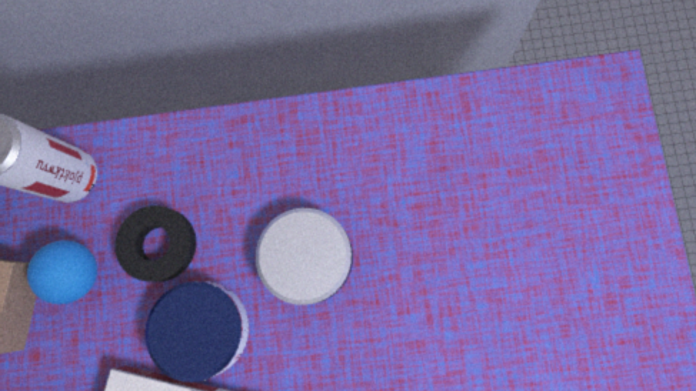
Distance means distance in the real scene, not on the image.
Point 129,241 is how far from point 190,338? 10.9 centimeters
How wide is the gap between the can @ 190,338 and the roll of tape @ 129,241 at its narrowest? 1.2 centimeters
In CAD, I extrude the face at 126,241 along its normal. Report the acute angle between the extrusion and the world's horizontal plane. 90 deg
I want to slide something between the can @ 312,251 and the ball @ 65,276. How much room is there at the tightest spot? 14.7 centimeters
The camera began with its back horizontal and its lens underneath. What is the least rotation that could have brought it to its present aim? 10 deg
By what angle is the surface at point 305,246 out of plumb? 90 deg
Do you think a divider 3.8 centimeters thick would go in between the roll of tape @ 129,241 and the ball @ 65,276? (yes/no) no
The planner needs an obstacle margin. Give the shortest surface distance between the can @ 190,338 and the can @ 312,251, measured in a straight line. 3.0 centimeters
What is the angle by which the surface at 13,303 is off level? 90 deg
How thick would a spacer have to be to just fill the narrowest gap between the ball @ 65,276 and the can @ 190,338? 6.1 centimeters
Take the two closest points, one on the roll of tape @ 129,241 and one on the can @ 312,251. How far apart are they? 6.4 centimeters
